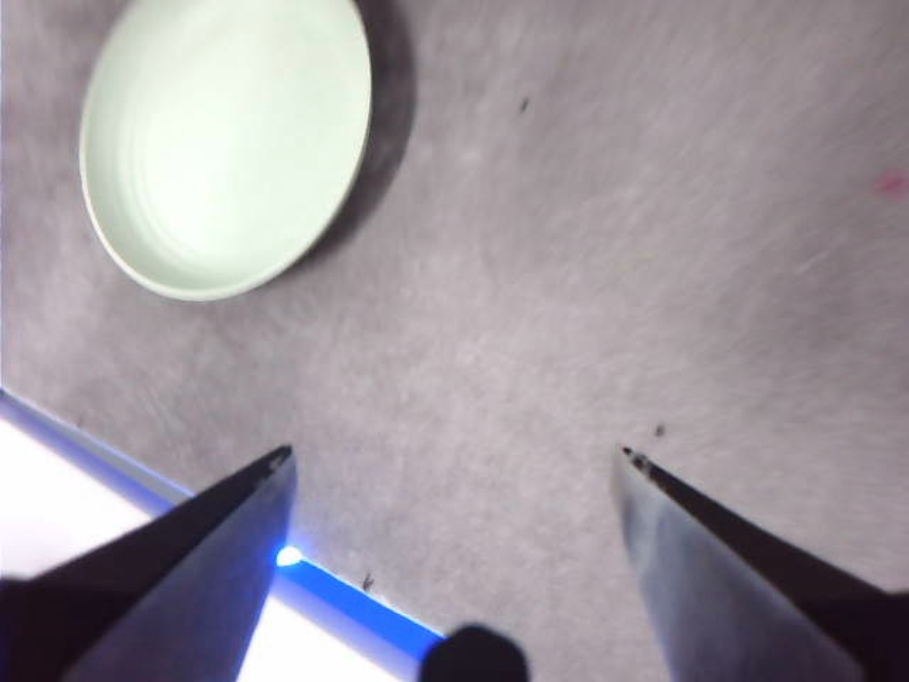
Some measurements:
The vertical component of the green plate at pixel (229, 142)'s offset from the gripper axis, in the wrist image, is 4.4 centimeters up.
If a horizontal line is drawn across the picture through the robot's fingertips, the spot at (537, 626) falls below it.
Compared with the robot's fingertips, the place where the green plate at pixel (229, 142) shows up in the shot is higher.
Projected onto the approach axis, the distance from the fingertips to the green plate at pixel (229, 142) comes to 27.1 centimeters.
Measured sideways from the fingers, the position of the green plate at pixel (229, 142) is 13.5 centimeters left.
